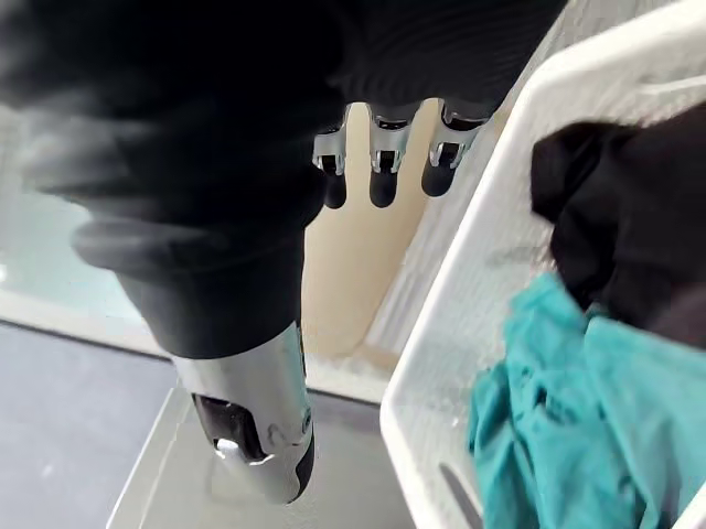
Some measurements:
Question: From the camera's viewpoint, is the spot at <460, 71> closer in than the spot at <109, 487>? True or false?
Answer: True

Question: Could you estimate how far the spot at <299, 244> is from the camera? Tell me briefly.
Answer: 6.6 cm, roughly.

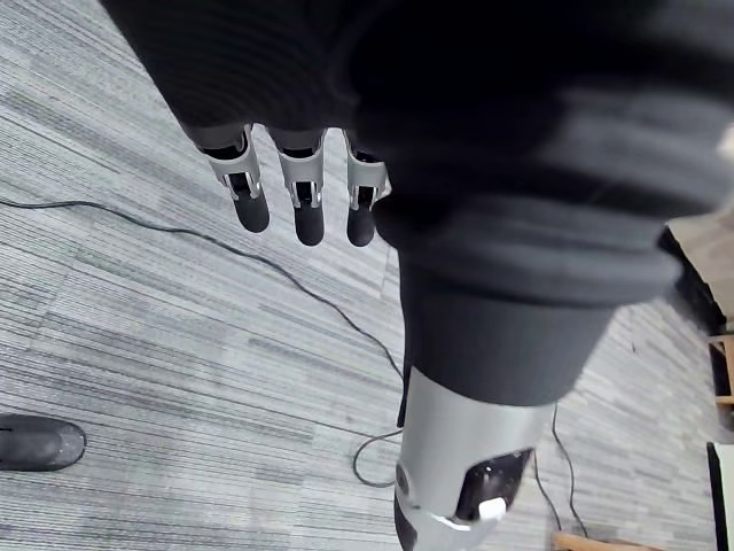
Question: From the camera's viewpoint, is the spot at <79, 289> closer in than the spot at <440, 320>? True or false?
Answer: False

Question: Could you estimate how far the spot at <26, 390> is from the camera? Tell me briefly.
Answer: 46.7 cm, roughly.

